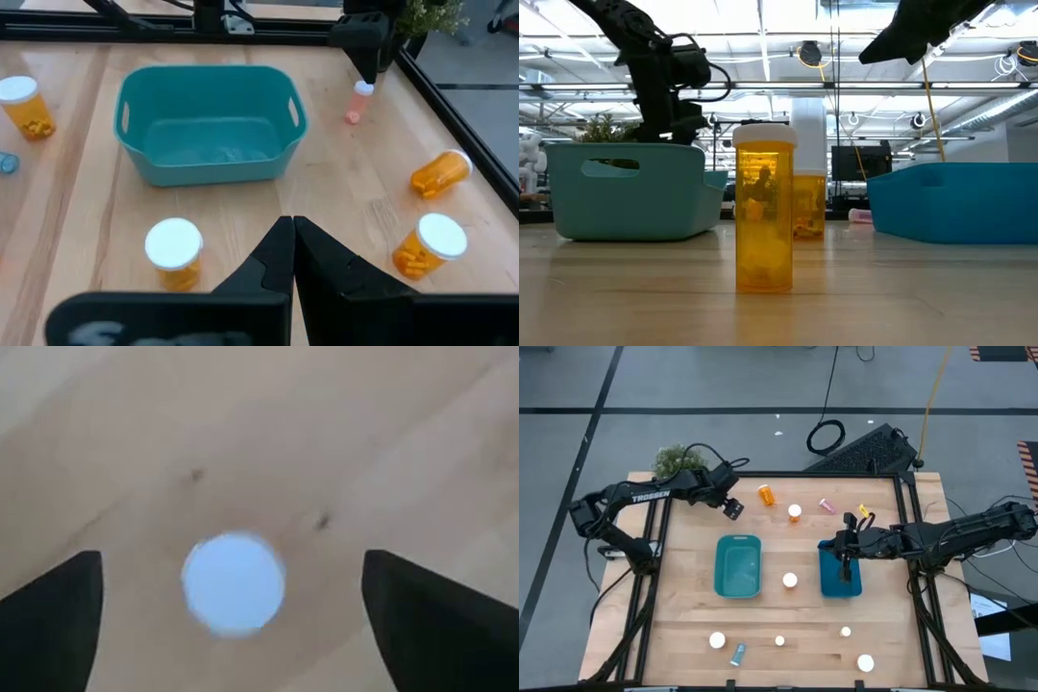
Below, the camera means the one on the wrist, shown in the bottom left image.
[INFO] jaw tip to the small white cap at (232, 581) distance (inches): 1
